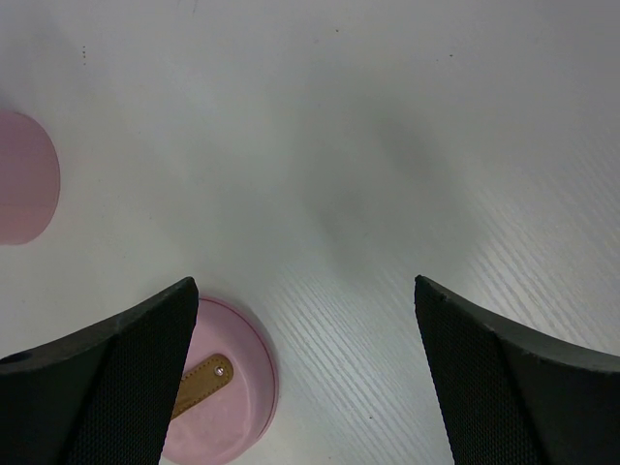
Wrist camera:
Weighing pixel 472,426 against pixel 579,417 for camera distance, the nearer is pixel 579,417.
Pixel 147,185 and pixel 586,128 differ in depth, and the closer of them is pixel 586,128.
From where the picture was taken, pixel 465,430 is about ten centimetres away.
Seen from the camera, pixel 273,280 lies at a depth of twenty-four centimetres.
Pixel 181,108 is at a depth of twenty-five centimetres.
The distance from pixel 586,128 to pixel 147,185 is twenty-six centimetres.
